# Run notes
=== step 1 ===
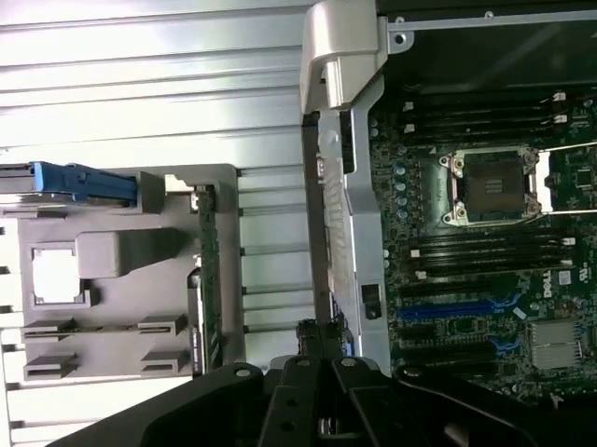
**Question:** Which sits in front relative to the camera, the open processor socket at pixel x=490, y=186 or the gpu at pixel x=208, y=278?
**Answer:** The gpu.

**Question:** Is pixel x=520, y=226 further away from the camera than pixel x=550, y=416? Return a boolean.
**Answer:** True

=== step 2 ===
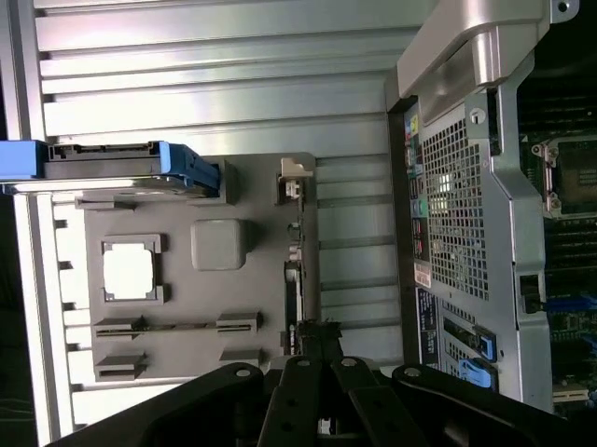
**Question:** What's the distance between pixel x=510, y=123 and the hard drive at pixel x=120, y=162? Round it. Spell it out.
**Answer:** Eight inches.

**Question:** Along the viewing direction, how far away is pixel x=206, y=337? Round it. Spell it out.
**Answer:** Fourteen inches.

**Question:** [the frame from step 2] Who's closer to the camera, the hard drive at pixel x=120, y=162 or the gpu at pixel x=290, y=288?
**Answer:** The hard drive.

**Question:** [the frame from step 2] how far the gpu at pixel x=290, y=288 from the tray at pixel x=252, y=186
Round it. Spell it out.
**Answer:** Five inches.

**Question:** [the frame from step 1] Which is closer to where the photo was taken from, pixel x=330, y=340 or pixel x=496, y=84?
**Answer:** Pixel x=330, y=340.

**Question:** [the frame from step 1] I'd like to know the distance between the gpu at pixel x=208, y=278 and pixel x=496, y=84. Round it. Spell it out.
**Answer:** Twelve inches.

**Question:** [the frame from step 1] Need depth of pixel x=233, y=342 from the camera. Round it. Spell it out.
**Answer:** Fourteen inches.

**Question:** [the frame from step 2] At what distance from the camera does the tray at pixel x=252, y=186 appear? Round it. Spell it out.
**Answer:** Fourteen inches.

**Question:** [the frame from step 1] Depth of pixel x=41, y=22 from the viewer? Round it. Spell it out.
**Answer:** Fourteen inches.

